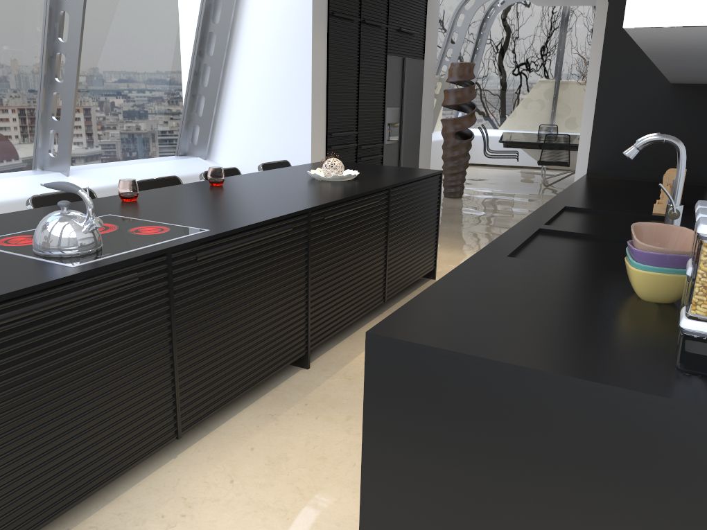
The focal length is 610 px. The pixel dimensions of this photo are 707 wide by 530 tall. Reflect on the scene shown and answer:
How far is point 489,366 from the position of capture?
1325 millimetres

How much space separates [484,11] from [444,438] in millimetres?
11648

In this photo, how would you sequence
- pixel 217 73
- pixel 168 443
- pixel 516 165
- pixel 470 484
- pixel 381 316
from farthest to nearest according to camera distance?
1. pixel 516 165
2. pixel 217 73
3. pixel 381 316
4. pixel 168 443
5. pixel 470 484

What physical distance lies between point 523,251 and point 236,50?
4.35 meters

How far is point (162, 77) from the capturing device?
5636mm

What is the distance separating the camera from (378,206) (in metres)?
3.72

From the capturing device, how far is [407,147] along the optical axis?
7.43 metres

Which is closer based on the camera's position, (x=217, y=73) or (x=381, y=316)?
(x=381, y=316)

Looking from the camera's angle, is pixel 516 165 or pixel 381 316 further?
pixel 516 165

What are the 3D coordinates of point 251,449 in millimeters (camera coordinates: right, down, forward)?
(-414, 746, 2487)

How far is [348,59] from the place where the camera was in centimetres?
596

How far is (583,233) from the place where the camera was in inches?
102

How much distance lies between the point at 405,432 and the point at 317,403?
1450 mm

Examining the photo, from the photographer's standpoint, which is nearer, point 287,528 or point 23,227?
point 287,528

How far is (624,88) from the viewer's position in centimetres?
440

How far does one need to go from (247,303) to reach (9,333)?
1080 millimetres

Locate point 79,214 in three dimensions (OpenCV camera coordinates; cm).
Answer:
(-93, -17, 209)

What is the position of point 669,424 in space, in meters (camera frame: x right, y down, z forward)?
(0.61, 0.31, 1.18)

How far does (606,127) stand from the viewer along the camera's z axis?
4518 millimetres

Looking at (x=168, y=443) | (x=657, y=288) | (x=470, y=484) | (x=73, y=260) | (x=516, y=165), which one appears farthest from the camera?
(x=516, y=165)

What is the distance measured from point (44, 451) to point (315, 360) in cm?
164

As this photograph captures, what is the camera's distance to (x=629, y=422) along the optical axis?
3.98ft

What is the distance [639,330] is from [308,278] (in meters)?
1.82
